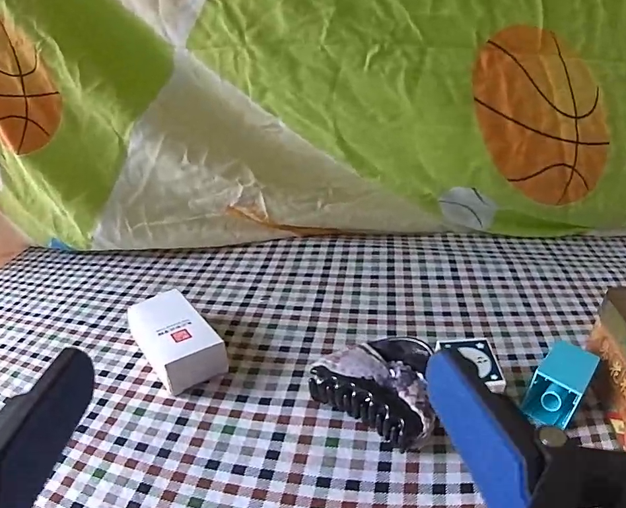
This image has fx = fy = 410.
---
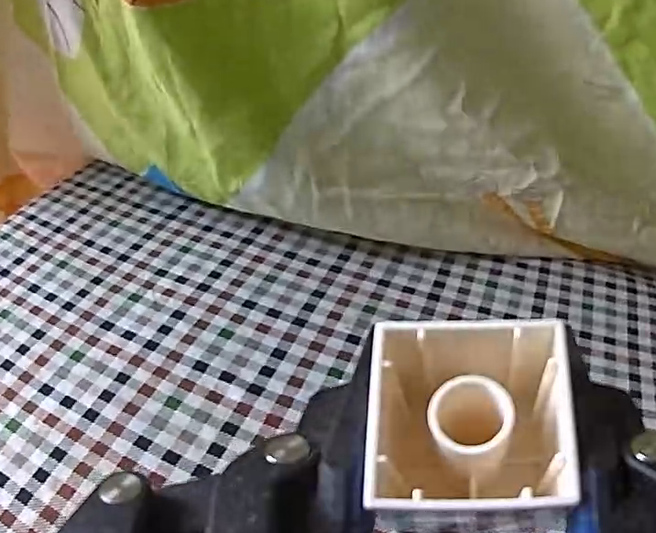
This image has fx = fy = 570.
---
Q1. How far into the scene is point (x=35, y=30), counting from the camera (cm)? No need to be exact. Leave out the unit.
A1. 32

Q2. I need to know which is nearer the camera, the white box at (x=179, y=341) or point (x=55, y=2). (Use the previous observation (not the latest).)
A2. white box at (x=179, y=341)

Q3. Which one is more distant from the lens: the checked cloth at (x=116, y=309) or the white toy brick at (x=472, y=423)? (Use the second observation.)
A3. checked cloth

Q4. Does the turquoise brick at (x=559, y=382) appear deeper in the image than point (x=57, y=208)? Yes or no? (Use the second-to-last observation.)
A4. No.

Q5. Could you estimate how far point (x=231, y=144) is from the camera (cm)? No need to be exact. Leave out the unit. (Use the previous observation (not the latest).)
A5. 35

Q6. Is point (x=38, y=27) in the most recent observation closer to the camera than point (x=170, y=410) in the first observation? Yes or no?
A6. No.

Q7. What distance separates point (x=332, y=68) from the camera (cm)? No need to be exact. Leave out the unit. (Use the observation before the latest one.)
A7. 30

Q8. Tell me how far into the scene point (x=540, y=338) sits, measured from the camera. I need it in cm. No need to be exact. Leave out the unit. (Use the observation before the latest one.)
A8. 25

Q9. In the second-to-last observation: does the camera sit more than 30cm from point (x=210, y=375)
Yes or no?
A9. No.

